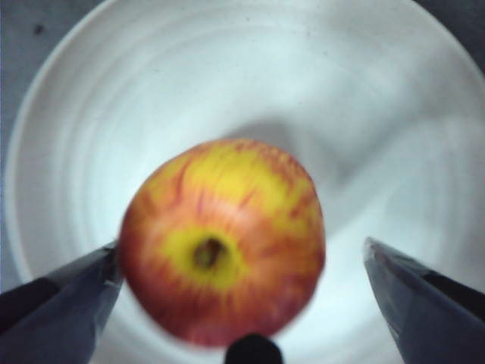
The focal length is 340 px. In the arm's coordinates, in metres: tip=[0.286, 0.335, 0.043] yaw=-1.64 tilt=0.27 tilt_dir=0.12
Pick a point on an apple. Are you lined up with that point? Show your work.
Apple: at (222, 285)
Spot straight below the gripper: (248, 247)
Error right in the image ≈ -0.006 m
Error up in the image ≈ 0.000 m
Image right, in the arm's axes = (cos(yaw), sin(yaw)) = (cos(-1.64), sin(-1.64)) = (-0.069, -0.998)
Image up, in the arm's axes = (-sin(yaw), cos(yaw)) = (0.998, -0.069)
Move = error right · image right + error up · image up = -0.006 · (-0.069, -0.998) + 0.000 · (0.998, -0.069) = (0.000, 0.006) m
New position = tip + move = (0.286, 0.335) + (0.000, 0.006) = (0.286, 0.341) m
Distance to move = √(0.000² + 0.006²) = 0.006 m
Lined up (within 0.02 m)? 0.006 < 0.02, so yes
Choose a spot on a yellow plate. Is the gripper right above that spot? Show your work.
Yellow plate: at (67, 121)
Spot straight below the gripper: (248, 247)
Error right in the image ≈ -0.075 m
Error up in the image ≈ 0.048 m
Image right, in the arm's axes = (cos(yaw), sin(yaw)) = (cos(-1.64), sin(-1.64)) = (-0.069, -0.998)
Image up, in the arm's axes = (-sin(yaw), cos(yaw)) = (0.998, -0.069)
Move = error right · image right + error up · image up = -0.075 · (-0.069, -0.998) + 0.048 · (0.998, -0.069) = (0.053, 0.072) m
New position = tip + move = (0.286, 0.335) + (0.053, 0.072) = (0.339, 0.407) m
Distance to move = √(0.053² + 0.072²) = 0.089 m
Lined up (within 0.02 m)? 0.089 ≥ 0.02, so no
